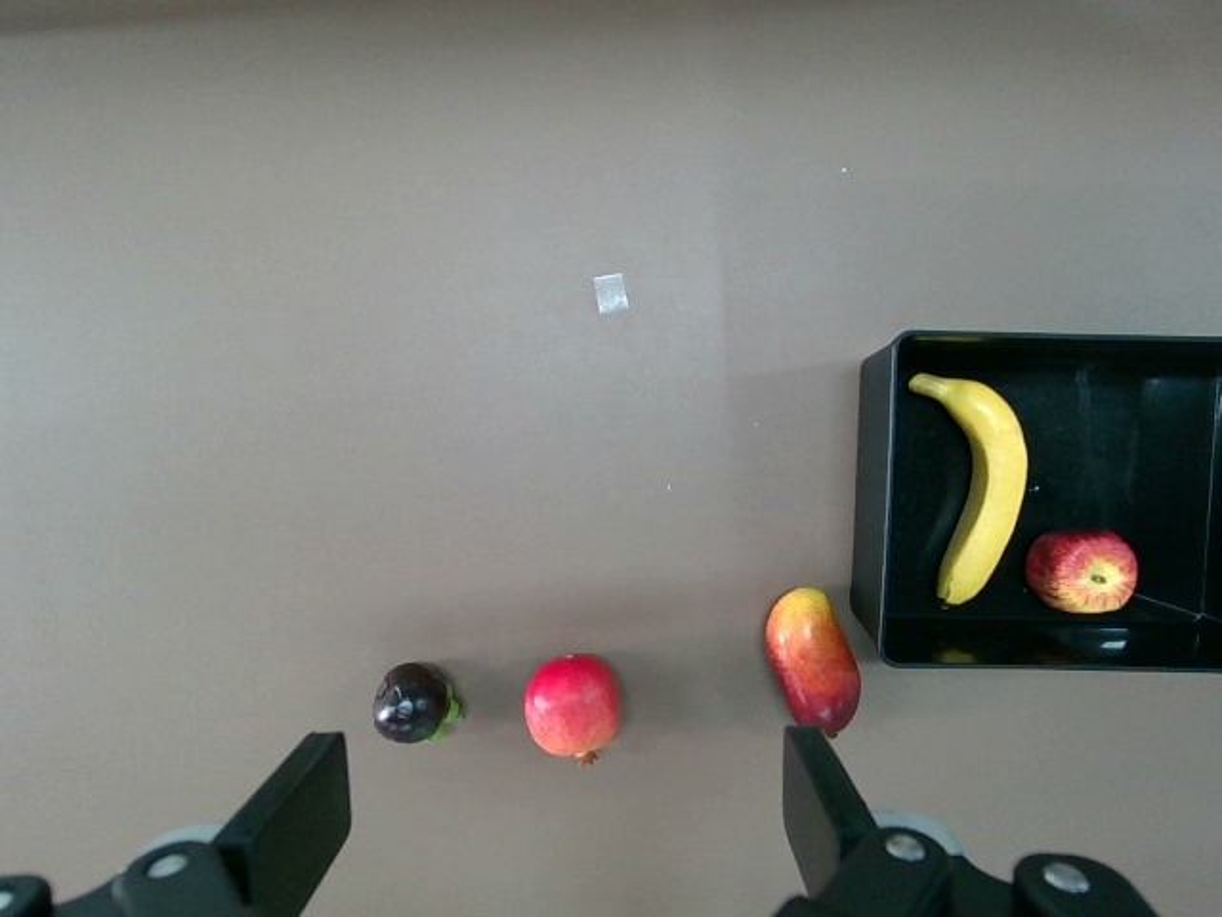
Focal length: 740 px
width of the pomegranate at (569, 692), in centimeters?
7 cm
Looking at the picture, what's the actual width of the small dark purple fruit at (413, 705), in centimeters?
7 cm
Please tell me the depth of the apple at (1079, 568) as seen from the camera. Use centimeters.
56 cm
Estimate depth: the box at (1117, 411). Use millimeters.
614 mm
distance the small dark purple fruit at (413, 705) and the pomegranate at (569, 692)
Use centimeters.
13 cm
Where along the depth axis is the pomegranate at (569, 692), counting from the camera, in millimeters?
571 mm
